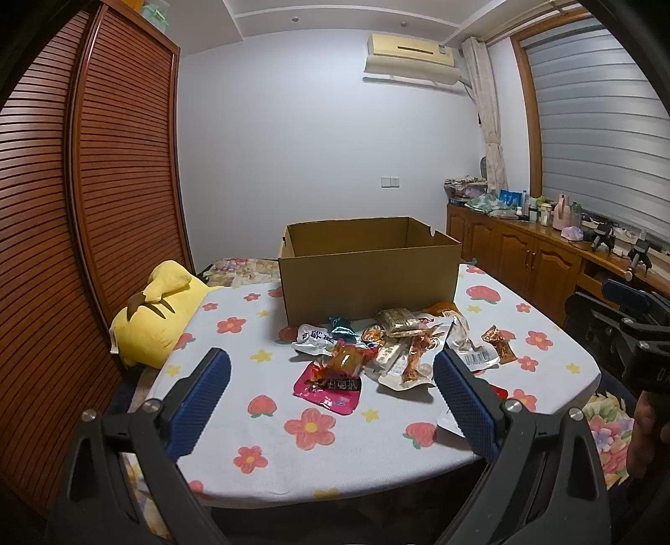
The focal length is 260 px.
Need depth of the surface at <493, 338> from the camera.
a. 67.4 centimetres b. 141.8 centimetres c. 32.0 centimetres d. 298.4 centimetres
c
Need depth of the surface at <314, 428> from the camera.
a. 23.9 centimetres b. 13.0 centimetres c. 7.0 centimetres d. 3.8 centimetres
a
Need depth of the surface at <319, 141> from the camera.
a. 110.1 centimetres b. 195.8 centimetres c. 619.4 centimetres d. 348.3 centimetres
b
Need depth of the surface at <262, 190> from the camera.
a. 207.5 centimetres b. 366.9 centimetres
a
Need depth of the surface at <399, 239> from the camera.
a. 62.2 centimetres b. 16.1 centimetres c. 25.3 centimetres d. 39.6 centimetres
a
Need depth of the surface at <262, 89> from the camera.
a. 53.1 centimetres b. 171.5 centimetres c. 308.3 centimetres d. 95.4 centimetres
b
